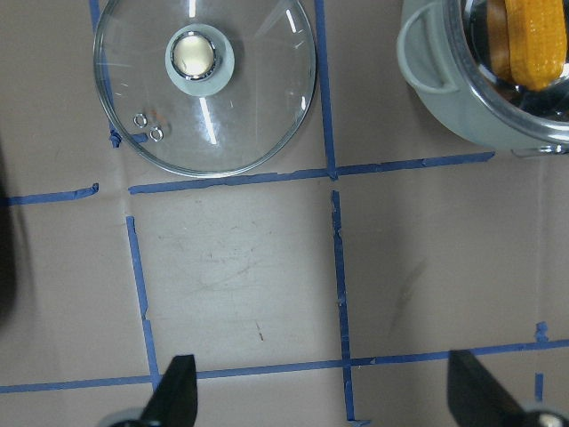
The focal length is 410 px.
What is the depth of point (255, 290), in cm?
49.8
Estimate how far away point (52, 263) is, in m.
0.492
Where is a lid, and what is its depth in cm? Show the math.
Location: (249, 116)
Edge pixels: (97, 88), (315, 88)
Span in pixels = 315 - 97 = 218 px
Real span ≈ 24.0 cm
Depth = focal length · real span / span in pixels = 410 · 24.0 / 218 = 45.1 cm
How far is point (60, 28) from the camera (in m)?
0.444
